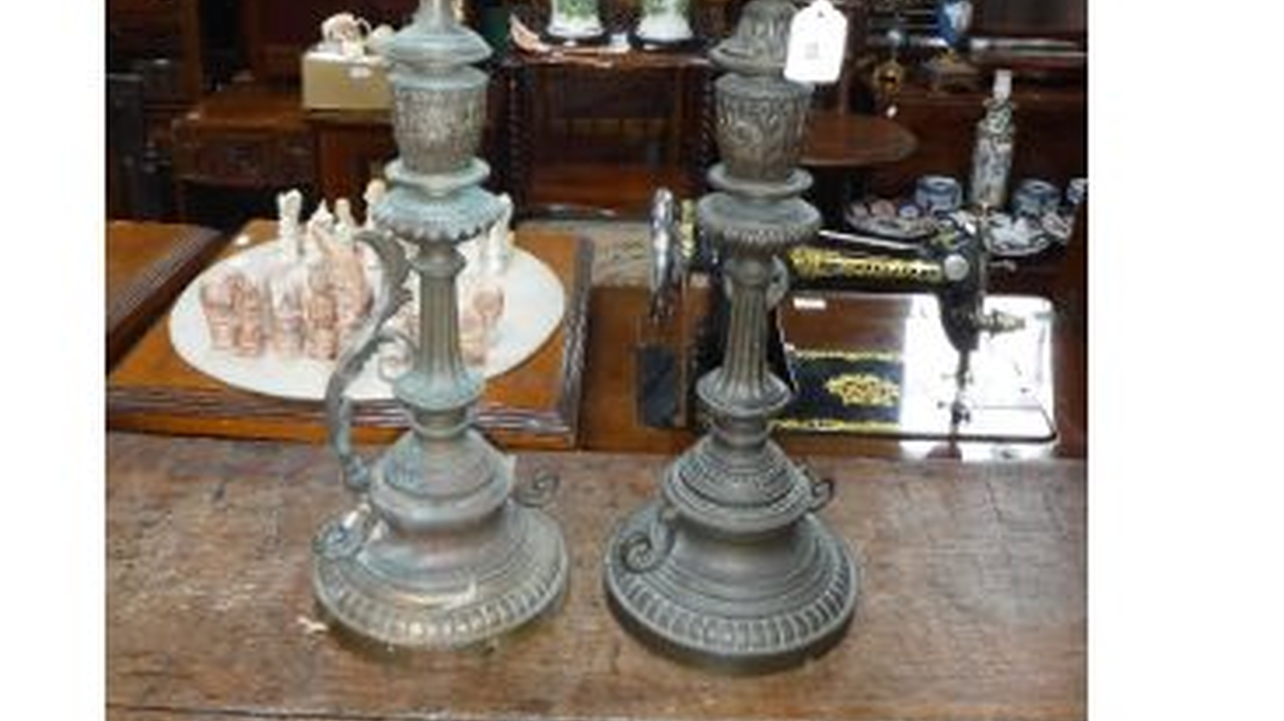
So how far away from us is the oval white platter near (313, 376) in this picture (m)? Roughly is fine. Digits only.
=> 1.33
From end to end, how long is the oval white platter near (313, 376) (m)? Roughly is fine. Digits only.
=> 0.34
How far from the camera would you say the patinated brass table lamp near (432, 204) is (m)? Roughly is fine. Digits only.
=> 1.04
